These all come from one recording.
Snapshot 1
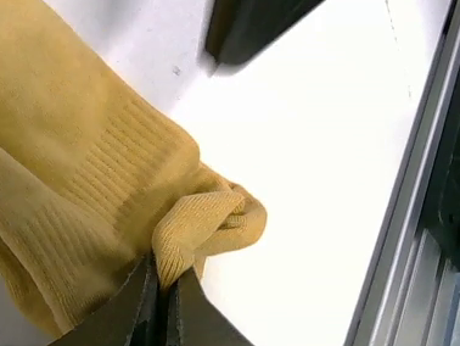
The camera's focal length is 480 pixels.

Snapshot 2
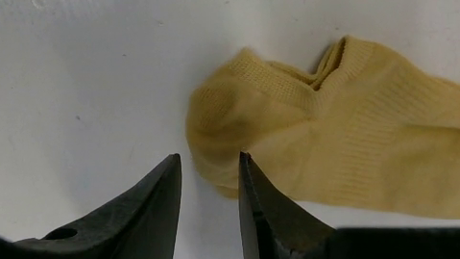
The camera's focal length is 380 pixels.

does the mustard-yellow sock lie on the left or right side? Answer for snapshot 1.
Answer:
left
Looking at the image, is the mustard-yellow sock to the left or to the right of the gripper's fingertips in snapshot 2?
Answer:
right
